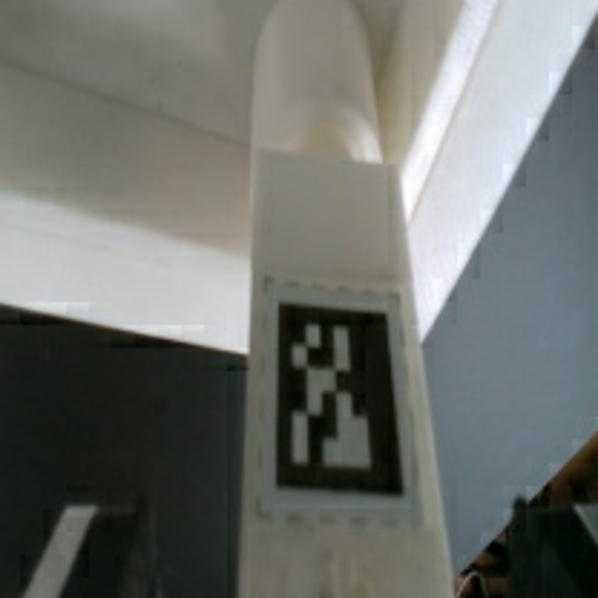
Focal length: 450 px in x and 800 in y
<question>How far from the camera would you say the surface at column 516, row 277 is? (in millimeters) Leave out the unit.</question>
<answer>182</answer>
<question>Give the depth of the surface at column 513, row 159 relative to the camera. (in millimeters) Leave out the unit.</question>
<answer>111</answer>
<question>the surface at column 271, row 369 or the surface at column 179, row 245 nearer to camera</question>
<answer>surface at column 271, row 369</answer>
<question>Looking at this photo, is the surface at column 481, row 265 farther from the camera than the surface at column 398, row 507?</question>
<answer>Yes.</answer>
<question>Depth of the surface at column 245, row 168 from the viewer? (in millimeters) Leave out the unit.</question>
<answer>134</answer>
